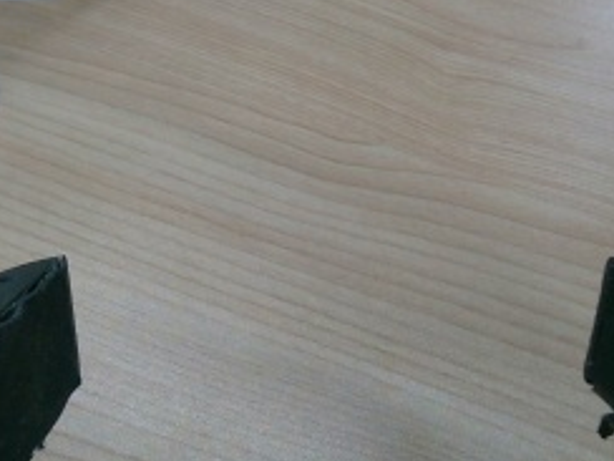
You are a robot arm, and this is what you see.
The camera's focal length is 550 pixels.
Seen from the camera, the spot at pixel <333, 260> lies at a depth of 0.165 m.
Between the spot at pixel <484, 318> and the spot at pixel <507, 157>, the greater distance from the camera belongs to the spot at pixel <507, 157>.
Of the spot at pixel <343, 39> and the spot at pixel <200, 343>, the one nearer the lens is the spot at pixel <200, 343>.
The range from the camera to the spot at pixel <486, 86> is 0.217 m.
